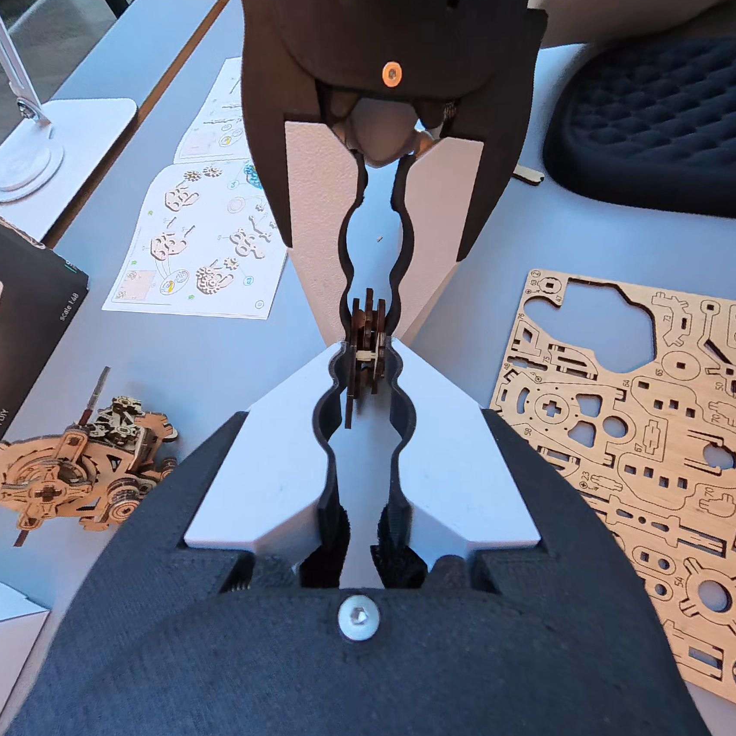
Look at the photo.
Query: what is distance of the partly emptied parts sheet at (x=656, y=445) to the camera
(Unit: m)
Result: The camera is 0.153 m from the partly emptied parts sheet at (x=656, y=445).
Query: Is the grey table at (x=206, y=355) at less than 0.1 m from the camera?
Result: No
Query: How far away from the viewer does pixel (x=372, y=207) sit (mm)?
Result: Around 250 mm.
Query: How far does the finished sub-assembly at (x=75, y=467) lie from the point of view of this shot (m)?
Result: Somewhere near 0.158 m.
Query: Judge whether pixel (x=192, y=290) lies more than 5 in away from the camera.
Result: Yes
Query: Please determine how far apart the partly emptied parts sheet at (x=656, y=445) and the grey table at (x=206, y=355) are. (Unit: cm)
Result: Close to 24.9 cm.
